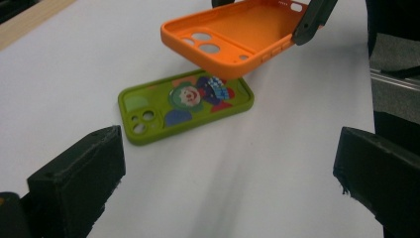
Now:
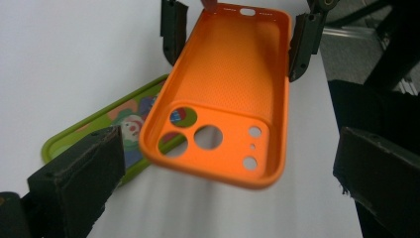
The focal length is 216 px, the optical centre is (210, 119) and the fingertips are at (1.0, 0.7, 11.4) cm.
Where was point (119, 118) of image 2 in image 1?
[180, 86]
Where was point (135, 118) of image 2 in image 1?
[192, 89]
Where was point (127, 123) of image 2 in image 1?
[185, 91]
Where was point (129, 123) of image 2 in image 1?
[186, 91]
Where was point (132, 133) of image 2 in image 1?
[187, 99]
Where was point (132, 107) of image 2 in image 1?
[191, 81]
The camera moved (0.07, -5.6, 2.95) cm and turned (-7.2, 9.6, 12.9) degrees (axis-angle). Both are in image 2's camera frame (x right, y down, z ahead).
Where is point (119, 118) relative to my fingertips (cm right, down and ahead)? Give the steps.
Same point in image 1: (180, 86)
Lens distortion: small
Without the rotation = (180, 86) rotated by (7.2, -9.6, -12.9) degrees = (130, 68)
Shift in y = 68 − 118 = -50 px
Pixels from centre = 68 − 119 = -51 px
Depth = (focal length × move down − pixels from centre × move ahead) ÷ shift = (216 × (-5.6) − (-51) × 2.95) ÷ (-50) = (-1209.6 − (-150.45)) ÷ (-50) = -1059.15 ÷ (-50) = 21.2 cm
Right of the camera = (x − centre x) × depth ÷ focal length = (119 − 210) × 21.2 ÷ 216 = -8.9 cm
Down from the camera = (y − centre y) × depth ÷ focal length = (118 − 119) × 21.2 ÷ 216 = -0.1 cm
From the fingertips = (right, down, depth) − fingertips = (-8.9, -0.1, 21.2) − (1.0, 0.7, 11.4) = (-9.9, -0.8, 9.8) cm
Between the fingers? no
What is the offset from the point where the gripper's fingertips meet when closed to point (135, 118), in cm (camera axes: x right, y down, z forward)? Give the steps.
Same point in image 1: (192, 89)
Lens distortion: small
Without the rotation = (192, 89) rotated by (7.2, -9.6, -12.9) degrees = (144, 69)
Shift in y = 69 − 118 = -49 px
Pixels from centre = 69 − 119 = -50 px
Depth = (focal length × move down − pixels from centre × move ahead) ÷ shift = (216 × (-5.6) − (-50) × 2.95) ÷ (-49) = (-1209.6 − (-147.5)) ÷ (-49) = -1062.1 ÷ (-49) = 21.7 cm
Right of the camera = (x − centre x) × depth ÷ focal length = (135 − 210) × 21.7 ÷ 216 = -7.5 cm
Down from the camera = (y − centre y) × depth ÷ focal length = (118 − 119) × 21.7 ÷ 216 = -0.1 cm
From the fingertips = (right, down, depth) − fingertips = (-7.5, -0.1, 21.7) − (1.0, 0.7, 11.4) = (-8.5, -0.8, 10.3) cm
Between the fingers? no
